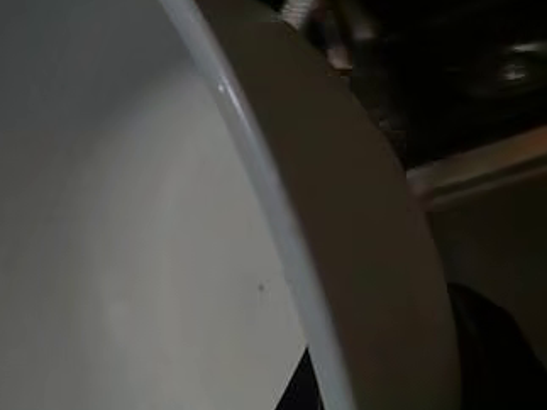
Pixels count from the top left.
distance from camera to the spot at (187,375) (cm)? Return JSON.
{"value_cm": 16.8}

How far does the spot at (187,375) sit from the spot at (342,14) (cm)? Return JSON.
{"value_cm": 32.0}

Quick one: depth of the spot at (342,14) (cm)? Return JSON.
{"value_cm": 43.7}

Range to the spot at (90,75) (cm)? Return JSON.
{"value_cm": 14.1}

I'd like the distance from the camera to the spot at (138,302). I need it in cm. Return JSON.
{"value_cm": 17.1}

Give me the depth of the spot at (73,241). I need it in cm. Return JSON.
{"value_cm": 17.0}

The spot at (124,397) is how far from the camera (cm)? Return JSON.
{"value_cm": 17.4}

